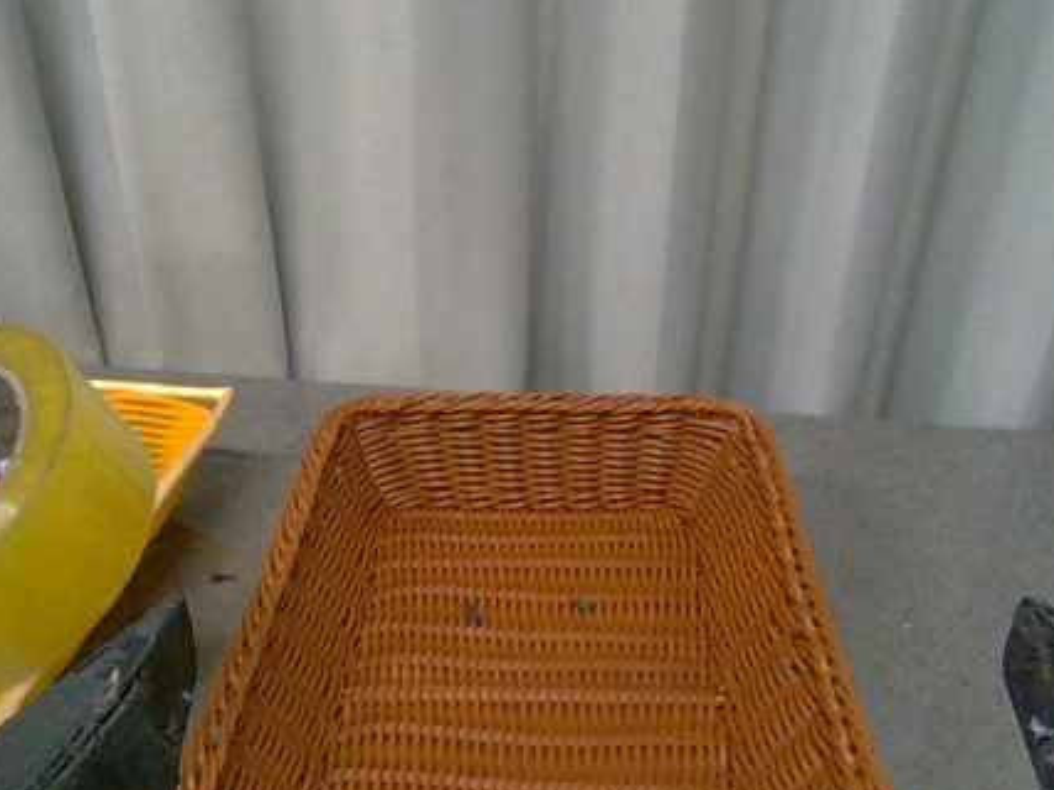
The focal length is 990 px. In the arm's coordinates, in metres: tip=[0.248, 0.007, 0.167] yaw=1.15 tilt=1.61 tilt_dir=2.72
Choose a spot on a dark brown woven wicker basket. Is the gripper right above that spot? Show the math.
Dark brown woven wicker basket: pixel (534, 729)
Spot straight below the gripper: below the image
Gap right in the image: about -0.002 m
Gap up in the image: about 0.222 m
Image right, in the arm's axes = (cos(yaw), sin(yaw)) = (cos(1.15), sin(1.15)) = (0.408, 0.913)
Image up, in the arm's axes = (-sin(yaw), cos(yaw)) = (-0.913, 0.408)
Move = gap right * image right + gap up * image up = -0.002 * (0.408, 0.913) + 0.222 * (-0.913, 0.408) = (-0.204, 0.089) m
New position = tip + move = (0.248, 0.007) + (-0.204, 0.089) = (0.044, 0.096) m
Distance to move = sqrt((-0.204)^2 + 0.089^2) = 0.223 m
Lined up (within 0.02 m)? 0.223 >= 0.02, so no
